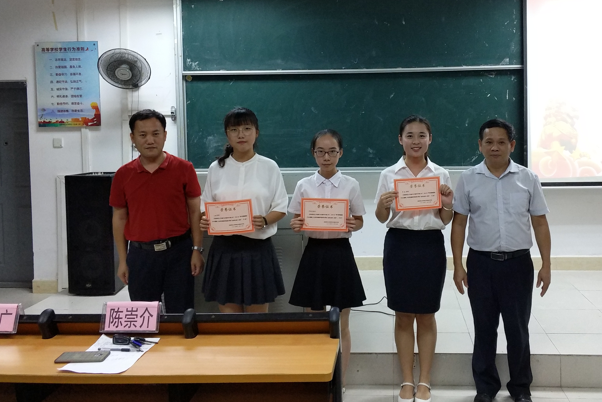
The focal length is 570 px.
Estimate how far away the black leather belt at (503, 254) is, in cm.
320.0
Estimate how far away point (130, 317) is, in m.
2.128
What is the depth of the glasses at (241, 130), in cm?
326.0
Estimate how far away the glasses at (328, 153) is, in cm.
319.1
